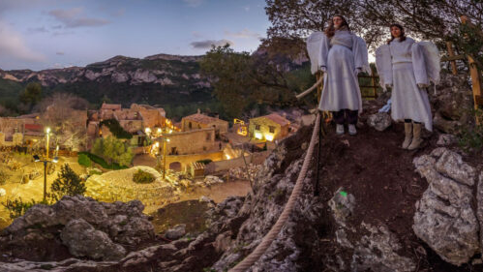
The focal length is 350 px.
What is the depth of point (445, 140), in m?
4.430
